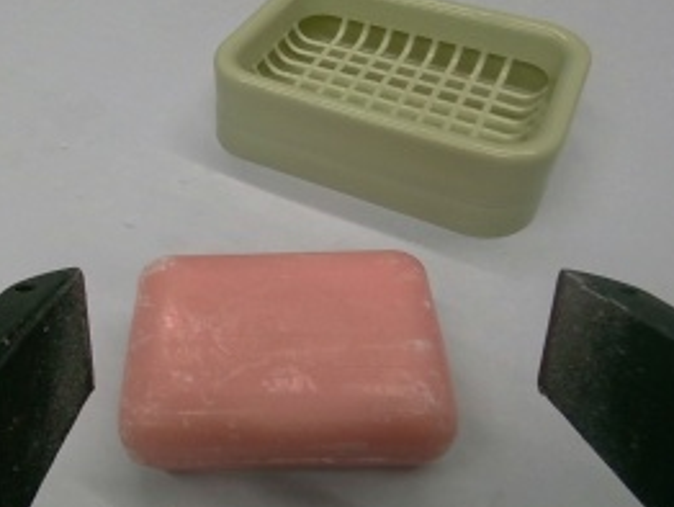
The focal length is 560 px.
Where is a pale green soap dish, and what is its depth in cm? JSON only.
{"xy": [400, 93], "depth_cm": 21.0}
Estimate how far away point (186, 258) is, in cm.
14.6
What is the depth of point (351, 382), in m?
0.123
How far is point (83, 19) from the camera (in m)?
0.281
